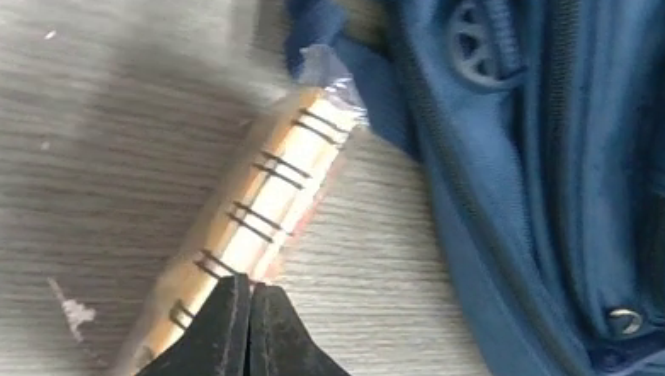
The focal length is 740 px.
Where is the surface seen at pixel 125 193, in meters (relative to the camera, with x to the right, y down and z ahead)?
(-0.063, 0.002, 0.216)

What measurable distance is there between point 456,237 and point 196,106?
0.102 metres

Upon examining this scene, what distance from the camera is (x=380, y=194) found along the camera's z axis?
0.283 meters

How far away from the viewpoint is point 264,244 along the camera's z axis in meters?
0.211

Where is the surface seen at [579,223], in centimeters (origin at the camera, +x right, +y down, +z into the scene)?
(8.2, 1.2, 25.7)

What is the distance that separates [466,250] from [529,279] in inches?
0.89

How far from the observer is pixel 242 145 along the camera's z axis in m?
0.236

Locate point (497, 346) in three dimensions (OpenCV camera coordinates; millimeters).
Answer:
(63, 62, 293)

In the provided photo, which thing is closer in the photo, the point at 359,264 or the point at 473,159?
the point at 473,159

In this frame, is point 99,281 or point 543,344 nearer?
point 99,281

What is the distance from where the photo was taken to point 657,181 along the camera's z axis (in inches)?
9.46

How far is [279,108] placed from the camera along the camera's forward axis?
22.8 centimetres

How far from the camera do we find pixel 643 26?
0.224 m

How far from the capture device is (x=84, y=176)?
0.677 feet

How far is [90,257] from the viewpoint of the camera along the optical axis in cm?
21.5

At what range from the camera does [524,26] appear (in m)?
0.232

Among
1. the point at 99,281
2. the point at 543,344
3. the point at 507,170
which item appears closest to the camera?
the point at 99,281

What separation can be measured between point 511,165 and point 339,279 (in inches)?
3.09

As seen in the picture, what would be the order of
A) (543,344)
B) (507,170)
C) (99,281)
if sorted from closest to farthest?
(99,281), (507,170), (543,344)

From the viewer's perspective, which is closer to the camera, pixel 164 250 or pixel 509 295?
pixel 164 250

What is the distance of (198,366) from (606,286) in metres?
0.215

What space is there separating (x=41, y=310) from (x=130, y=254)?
1.22 inches

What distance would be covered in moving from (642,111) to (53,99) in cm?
17.9
